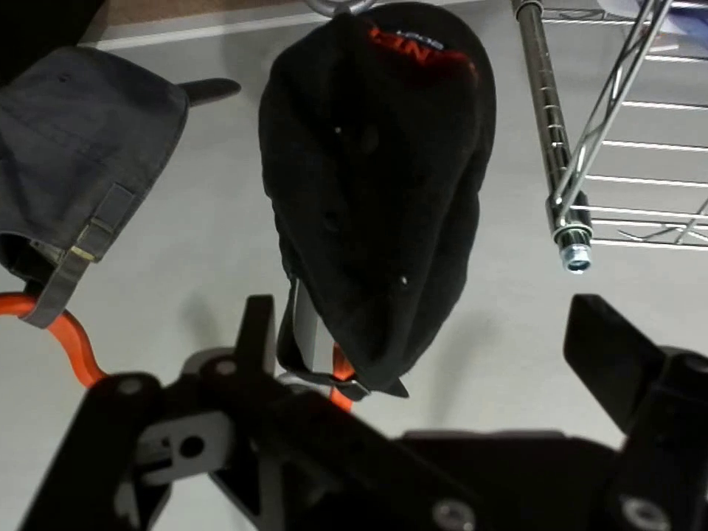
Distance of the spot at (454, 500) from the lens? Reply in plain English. The photo places the spot at (454, 500) at a depth of 2.9 inches.
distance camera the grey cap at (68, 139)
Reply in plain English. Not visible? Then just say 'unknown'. The distance from the camera to the grey cap at (68, 139) comes out to 14.1 inches.
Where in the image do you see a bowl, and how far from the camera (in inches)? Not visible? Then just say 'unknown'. unknown
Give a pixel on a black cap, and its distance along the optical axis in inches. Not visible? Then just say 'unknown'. (380, 191), 10.2 inches
